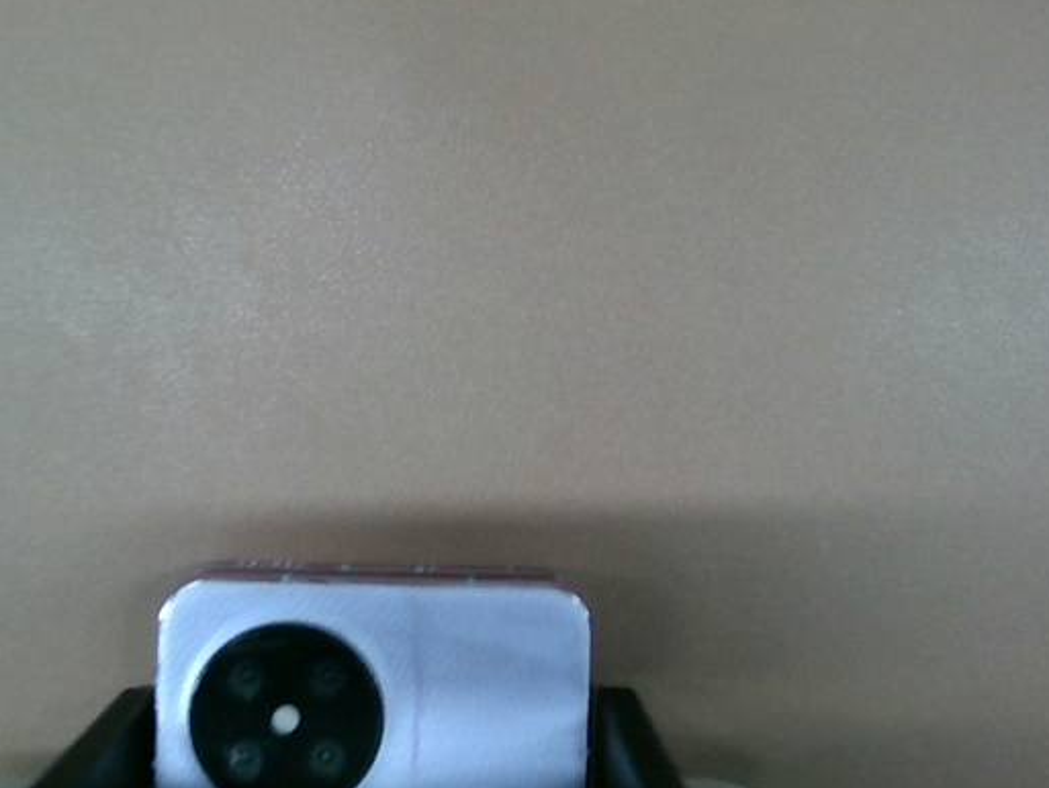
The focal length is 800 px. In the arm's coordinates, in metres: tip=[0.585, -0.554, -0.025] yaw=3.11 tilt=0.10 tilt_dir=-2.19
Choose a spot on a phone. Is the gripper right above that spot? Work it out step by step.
Phone: at (446, 727)
Spot straight below the gripper: (380, 709)
Error right in the picture ≈ 0.012 m
Error up in the picture ≈ 0.009 m (measured in the arm's xy plane; from this camera angle, the point appears below the landing spot)
Picture right, in the arm's axes = (cos(yaw), sin(yaw)) = (cos(3.11), sin(3.11)) = (-1.000, 0.032)
Picture up, in the arm's axes = (-sin(yaw), cos(yaw)) = (-0.032, -1.000)
Move = error right * picture right + error up * picture up = 0.012 * (-1.000, 0.032) + 0.009 * (-0.032, -1.000) = (-0.012, -0.009) m
New position = tip + move = (0.585, -0.554) + (-0.012, -0.009) = (0.573, -0.563) m
Distance to move = sqrt((-0.012)^2 + (-0.009)^2) = 0.015 m
Lined up (within 0.02 m)? 0.015 < 0.02, so yes
